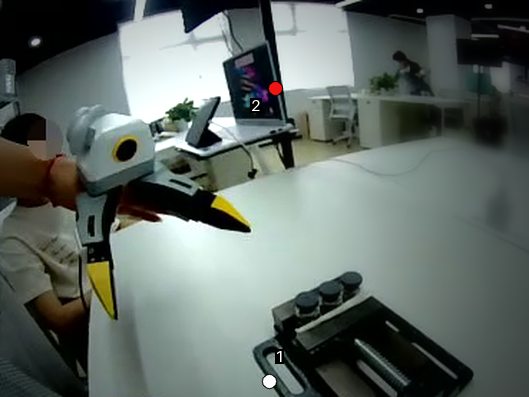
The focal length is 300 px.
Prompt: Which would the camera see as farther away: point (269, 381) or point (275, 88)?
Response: point (275, 88)

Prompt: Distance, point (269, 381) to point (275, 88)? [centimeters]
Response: 70.1

